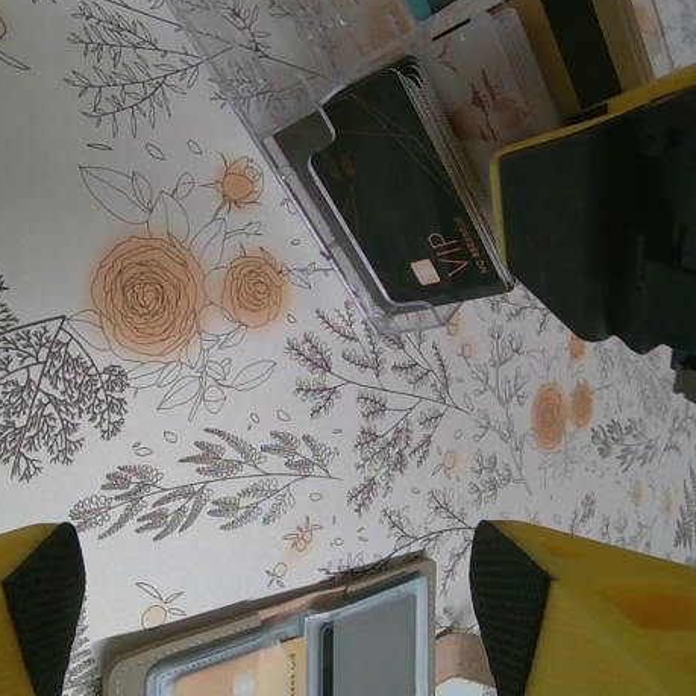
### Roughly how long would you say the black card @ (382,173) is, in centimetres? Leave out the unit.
8.8

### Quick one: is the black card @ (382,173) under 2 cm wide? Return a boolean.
false

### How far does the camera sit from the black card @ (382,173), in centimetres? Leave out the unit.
20.6

